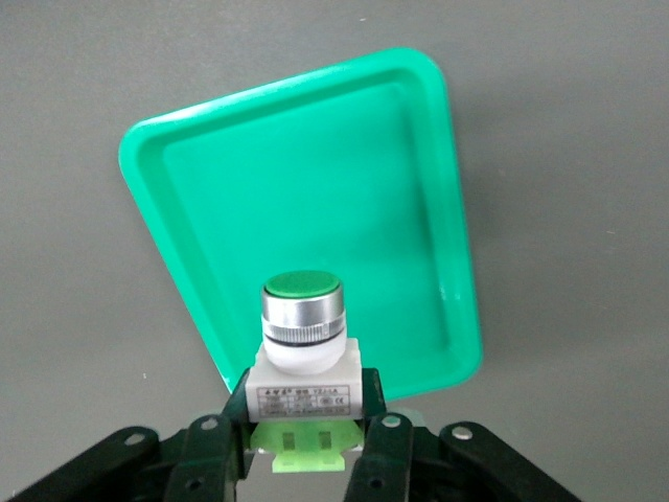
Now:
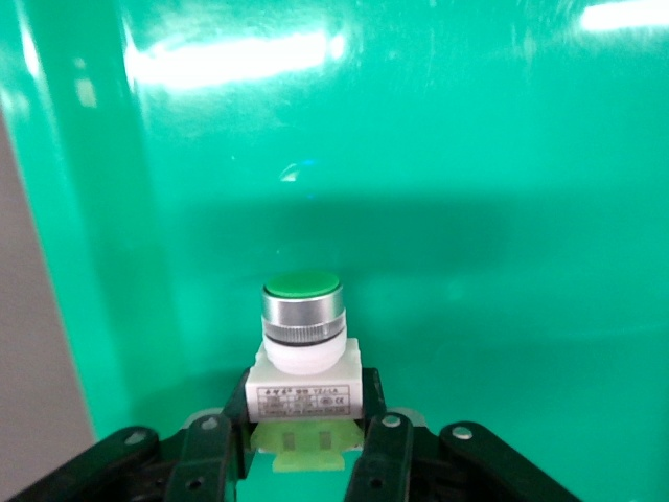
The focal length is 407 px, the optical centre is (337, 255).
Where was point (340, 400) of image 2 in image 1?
moved
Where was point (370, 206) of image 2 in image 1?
[281, 236]
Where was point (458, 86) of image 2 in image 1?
[303, 188]
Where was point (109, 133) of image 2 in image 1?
[181, 231]
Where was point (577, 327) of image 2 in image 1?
[378, 268]
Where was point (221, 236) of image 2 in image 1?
[228, 256]
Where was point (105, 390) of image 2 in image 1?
[199, 318]
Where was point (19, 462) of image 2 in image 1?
[169, 352]
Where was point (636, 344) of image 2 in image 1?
[405, 270]
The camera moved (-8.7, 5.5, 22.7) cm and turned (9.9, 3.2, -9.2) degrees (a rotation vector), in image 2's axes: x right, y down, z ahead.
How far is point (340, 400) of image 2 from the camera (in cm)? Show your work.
In image 1: it moved, so can't triangulate
Depth ≈ 13.2 cm
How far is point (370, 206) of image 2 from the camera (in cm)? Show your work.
In image 1: (281, 236)
Lens distortion: small
Without the rotation = (281, 236) rotated by (-9.9, -3.2, 9.2) degrees = (255, 296)
Disparity in x = 255 − 370 = -115 px
Pixels from centre = 255 − 337 = -82 px
Depth = (focal length × move right − pixels from centre × move ahead) ÷ disparity = (407 × (-8.7) − (-82) × 22.7) ÷ (-115) = (-3540.9 − (-1861.4)) ÷ (-115) = -1679.5 ÷ (-115) = 14.6 cm
